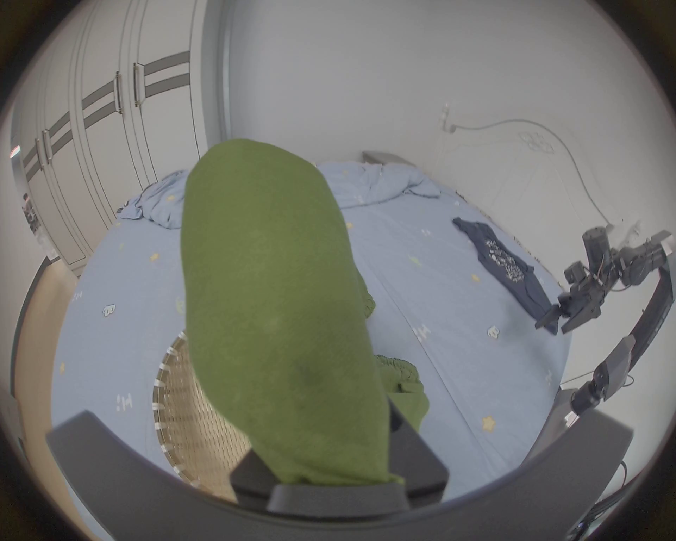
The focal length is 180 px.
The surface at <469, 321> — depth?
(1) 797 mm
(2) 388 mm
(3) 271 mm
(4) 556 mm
2
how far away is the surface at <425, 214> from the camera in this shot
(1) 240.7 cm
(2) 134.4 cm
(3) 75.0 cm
3
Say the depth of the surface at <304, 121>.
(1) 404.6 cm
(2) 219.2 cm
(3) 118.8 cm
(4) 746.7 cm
3
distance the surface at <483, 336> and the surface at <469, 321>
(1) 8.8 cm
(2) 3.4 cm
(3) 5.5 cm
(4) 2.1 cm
3
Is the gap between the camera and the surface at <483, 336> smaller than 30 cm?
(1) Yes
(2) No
2
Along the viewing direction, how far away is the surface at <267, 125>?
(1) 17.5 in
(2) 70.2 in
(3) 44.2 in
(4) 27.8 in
3
